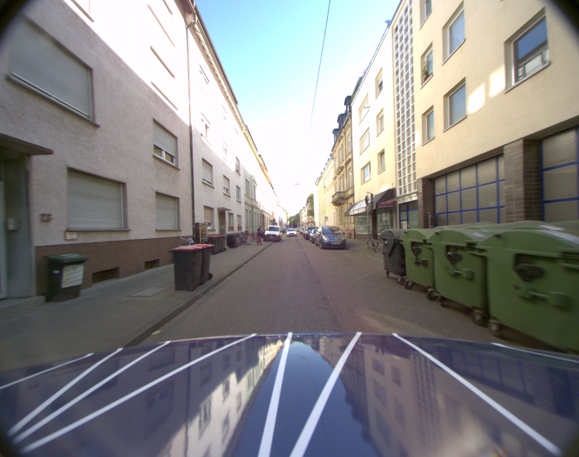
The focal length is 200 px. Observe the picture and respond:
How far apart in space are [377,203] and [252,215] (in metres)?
16.5

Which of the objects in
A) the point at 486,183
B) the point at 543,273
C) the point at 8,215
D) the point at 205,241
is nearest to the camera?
the point at 543,273

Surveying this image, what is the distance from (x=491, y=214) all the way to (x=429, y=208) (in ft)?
9.31

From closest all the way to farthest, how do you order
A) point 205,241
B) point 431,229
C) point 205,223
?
point 431,229
point 205,241
point 205,223

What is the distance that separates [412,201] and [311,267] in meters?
7.00

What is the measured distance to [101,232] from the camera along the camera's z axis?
5.54 m

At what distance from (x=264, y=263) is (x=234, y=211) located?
30.6 ft

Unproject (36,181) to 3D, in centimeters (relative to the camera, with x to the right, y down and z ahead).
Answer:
(-505, -97, 405)

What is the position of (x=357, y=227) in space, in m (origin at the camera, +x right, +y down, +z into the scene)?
(6.67, -0.32, 20.19)

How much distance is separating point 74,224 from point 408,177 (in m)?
13.7

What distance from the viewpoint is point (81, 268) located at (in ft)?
14.1

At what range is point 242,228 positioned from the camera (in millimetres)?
20397

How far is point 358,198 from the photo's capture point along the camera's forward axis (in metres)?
19.5

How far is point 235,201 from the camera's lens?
18.3 metres

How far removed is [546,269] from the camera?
6.62ft

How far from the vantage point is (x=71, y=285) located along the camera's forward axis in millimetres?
4180

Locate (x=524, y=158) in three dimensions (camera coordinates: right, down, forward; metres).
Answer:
(6.47, -1.99, 5.62)

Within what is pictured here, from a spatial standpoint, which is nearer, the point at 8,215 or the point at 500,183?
the point at 8,215

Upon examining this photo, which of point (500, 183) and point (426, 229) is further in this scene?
point (426, 229)

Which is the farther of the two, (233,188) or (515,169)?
(233,188)

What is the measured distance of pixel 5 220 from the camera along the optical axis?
3674 mm

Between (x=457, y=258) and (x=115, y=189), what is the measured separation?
8.45m

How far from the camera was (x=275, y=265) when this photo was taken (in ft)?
30.0
